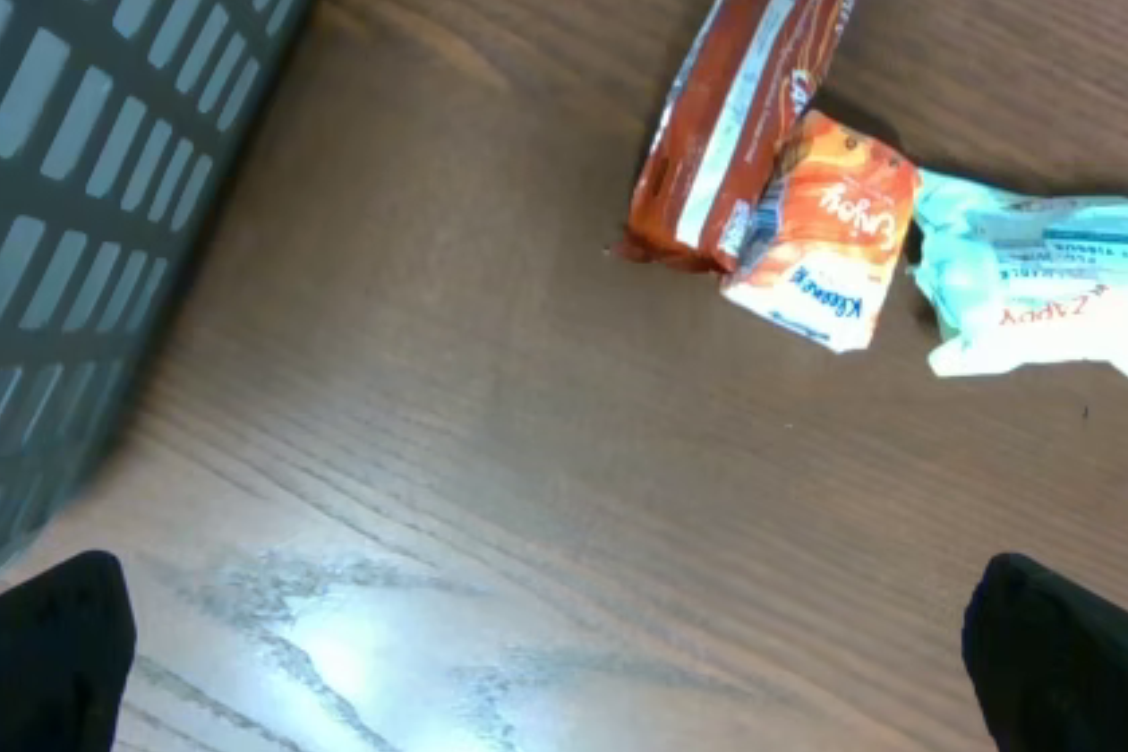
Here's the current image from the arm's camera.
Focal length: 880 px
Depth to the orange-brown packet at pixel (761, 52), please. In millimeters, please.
The orange-brown packet at pixel (761, 52) sits 313 mm from the camera.
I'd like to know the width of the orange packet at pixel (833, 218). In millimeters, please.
The width across the orange packet at pixel (833, 218) works out to 52 mm.
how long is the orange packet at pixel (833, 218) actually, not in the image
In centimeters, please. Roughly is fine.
The length of the orange packet at pixel (833, 218) is about 7 cm.
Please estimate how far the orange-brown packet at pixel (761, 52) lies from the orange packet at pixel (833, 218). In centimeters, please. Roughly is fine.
Between the orange-brown packet at pixel (761, 52) and the orange packet at pixel (833, 218), the distance is 7 cm.
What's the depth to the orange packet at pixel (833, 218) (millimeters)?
In this image, the depth of the orange packet at pixel (833, 218) is roughly 306 mm.
